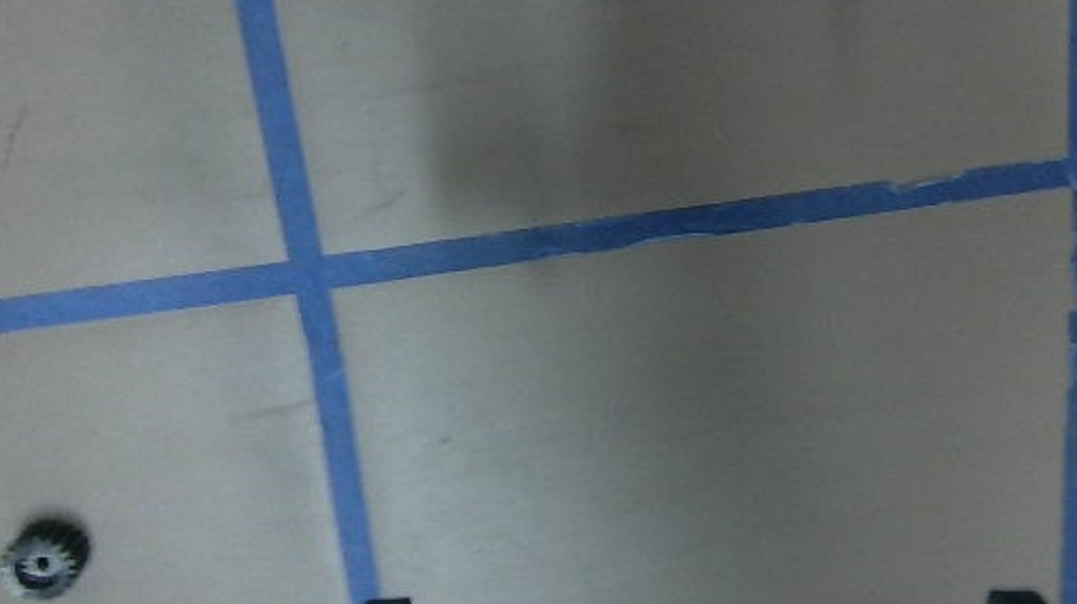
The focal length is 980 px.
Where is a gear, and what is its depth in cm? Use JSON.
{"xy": [45, 560], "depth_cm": 30.0}
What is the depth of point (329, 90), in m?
0.276
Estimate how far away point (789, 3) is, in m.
0.286
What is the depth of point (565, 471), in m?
0.315
